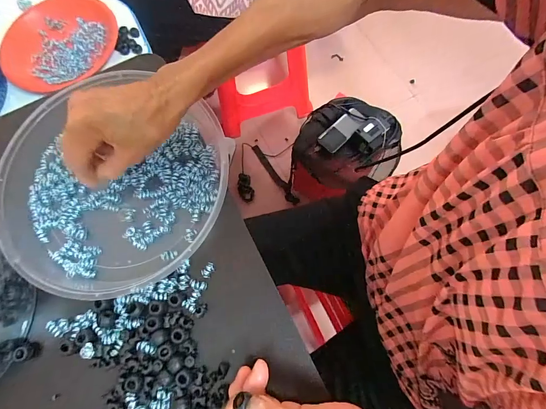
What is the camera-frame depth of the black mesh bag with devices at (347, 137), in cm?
76.5
